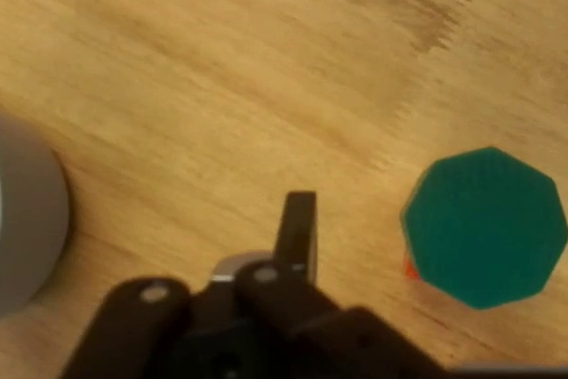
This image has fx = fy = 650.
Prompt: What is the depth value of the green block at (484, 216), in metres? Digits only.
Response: 0.155

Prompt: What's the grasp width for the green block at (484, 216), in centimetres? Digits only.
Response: 3.7

